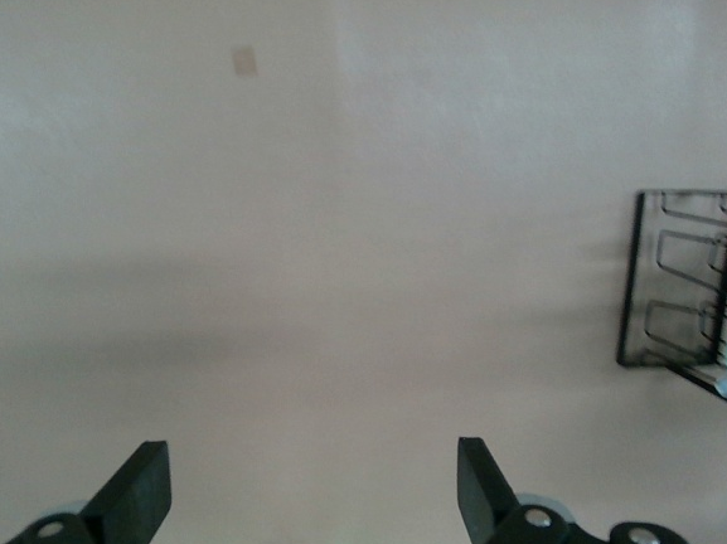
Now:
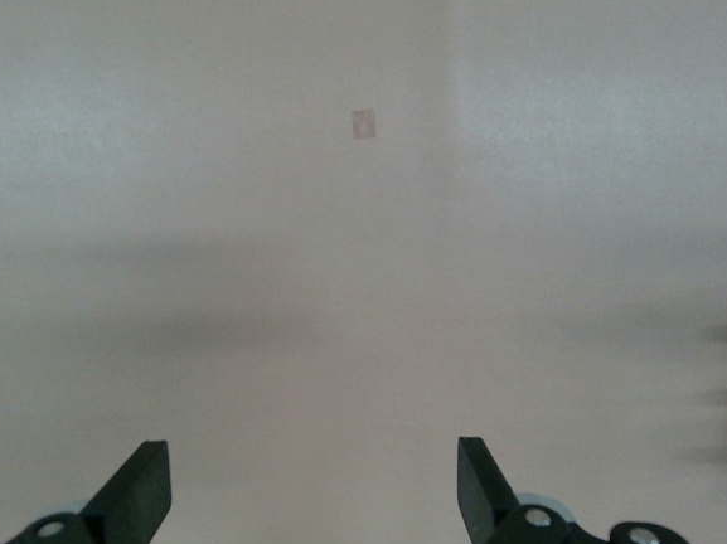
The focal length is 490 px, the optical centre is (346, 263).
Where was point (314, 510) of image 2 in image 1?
[230, 455]
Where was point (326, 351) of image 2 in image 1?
[228, 294]
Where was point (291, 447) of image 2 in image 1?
[201, 394]
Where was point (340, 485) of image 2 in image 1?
[254, 428]
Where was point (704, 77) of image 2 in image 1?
[567, 5]
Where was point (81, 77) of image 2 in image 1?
out of view
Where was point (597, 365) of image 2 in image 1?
[491, 290]
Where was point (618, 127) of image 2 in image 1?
[491, 56]
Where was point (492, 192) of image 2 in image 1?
[376, 124]
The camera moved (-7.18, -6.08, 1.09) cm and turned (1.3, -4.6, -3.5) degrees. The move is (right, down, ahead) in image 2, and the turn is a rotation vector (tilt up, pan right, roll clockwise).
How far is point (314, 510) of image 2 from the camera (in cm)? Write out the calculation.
Match in image 1: (230, 455)
Lens distortion: small
With the camera's turn undone = (230, 455) rotated by (-1.3, 4.6, 3.5) degrees = (258, 458)
Disparity in x = 258 - 314 = -56 px
Pixels from centre = 258 - 346 = -88 px
Depth = (focal length * move right - pixels from centre * move ahead) / disparity = (490 * (-7.18) - (-88) * 1.09) / (-56) = (-3518.2 - (-95.92)) / (-56) = -3422.28 / (-56) = 61.1 cm
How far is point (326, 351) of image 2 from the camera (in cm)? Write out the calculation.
Match in image 1: (228, 294)
Lens distortion: small
With the camera's turn undone = (228, 294) rotated by (-1.3, 4.6, 3.5) degrees = (267, 299)
Disparity in x = 267 - 326 = -59 px
Pixels from centre = 267 - 346 = -79 px
Depth = (focal length * move right - pixels from centre * move ahead) / disparity = (490 * (-7.18) - (-79) * 1.09) / (-59) = (-3518.2 - (-86.11)) / (-59) = -3432.09 / (-59) = 58.2 cm
